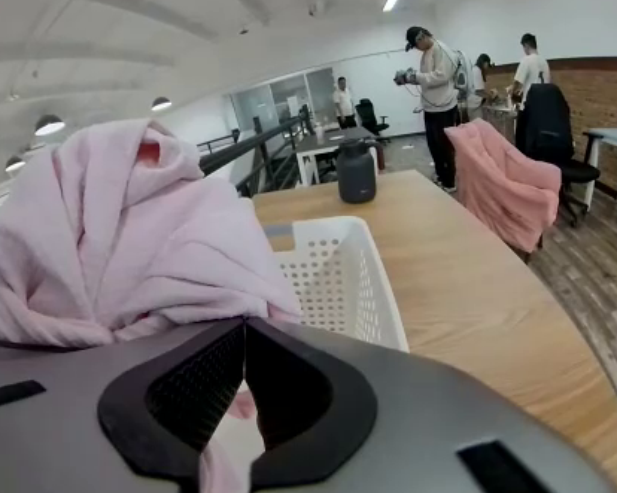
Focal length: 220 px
estimated depth of the black cylinder at column 358, row 173 - 722 millimeters
estimated depth of point column 345, row 61 - 4335 millimeters
point column 184, row 389 camera depth - 69 millimeters
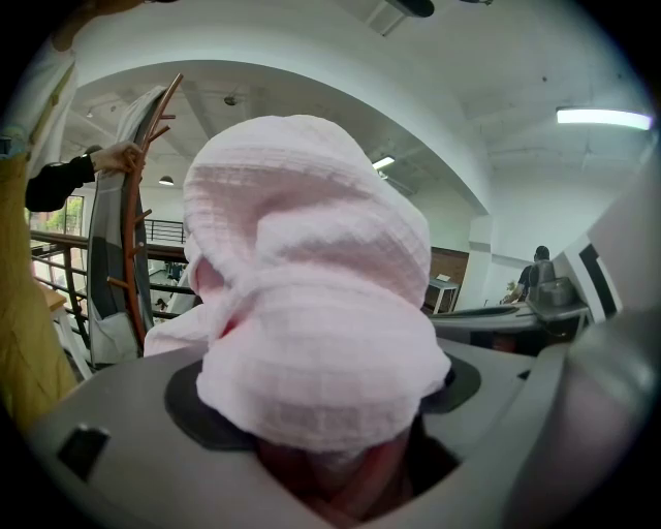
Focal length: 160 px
estimated depth of point column 446, row 192 - 2953 millimeters
estimated depth of point column 463, row 213 - 2616 millimeters
point column 470, row 276 camera depth - 2314 millimeters
